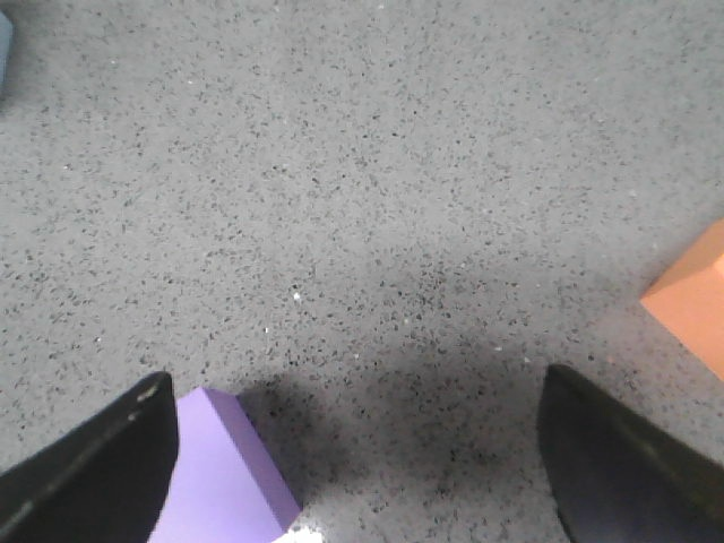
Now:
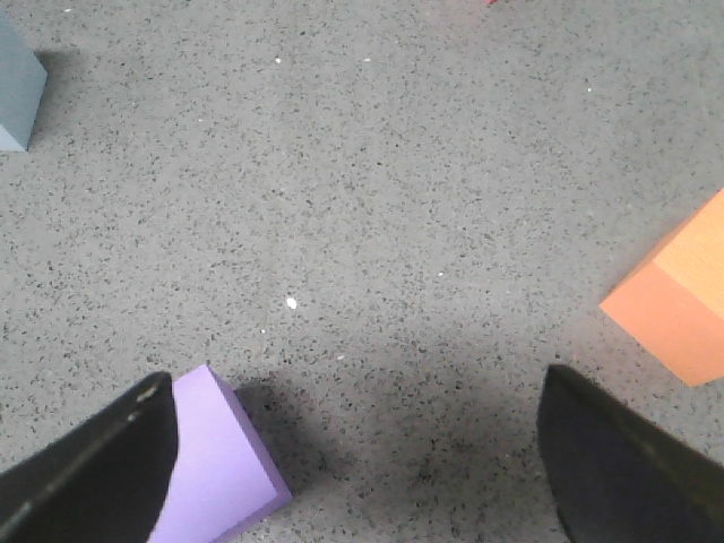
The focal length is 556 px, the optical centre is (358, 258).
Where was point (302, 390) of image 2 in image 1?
[310, 396]
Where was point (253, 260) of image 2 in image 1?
[254, 249]
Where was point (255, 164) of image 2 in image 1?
[253, 135]
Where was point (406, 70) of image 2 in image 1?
[426, 19]
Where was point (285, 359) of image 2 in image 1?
[291, 360]
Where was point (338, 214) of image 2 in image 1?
[349, 195]
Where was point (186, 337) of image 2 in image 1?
[182, 336]
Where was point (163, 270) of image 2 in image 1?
[154, 260]
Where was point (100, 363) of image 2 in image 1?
[89, 365]
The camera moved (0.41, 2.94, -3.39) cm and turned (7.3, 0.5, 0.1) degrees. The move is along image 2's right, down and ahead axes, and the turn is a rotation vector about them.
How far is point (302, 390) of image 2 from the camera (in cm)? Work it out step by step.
In image 1: (310, 396)
Lens distortion: small
With the camera's turn undone = (310, 396) rotated by (-7.3, -0.5, -0.1) degrees = (303, 474)
Shift in y = 474 - 390 = 84 px
Pixels from centre = 474 - 258 = 216 px
Depth = (focal length * move down - pixels from centre * move ahead) / shift = (556 * 2.94 - 216 * (-3.39)) / 84 = (1634.64 - (-732.24)) / 84 = 2366.88 / 84 = 28.2 cm
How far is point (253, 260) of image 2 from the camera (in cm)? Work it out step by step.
In image 1: (254, 249)
Lens distortion: small
With the camera's turn undone = (254, 249) rotated by (-7.3, -0.5, -0.1) degrees = (248, 320)
Shift in y = 320 - 260 = 60 px
Pixels from centre = 320 - 258 = 62 px
Depth = (focal length * move down - pixels from centre * move ahead) / shift = (556 * 2.94 - 62 * (-3.39)) / 60 = (1634.64 - (-210.18)) / 60 = 1844.82 / 60 = 30.7 cm
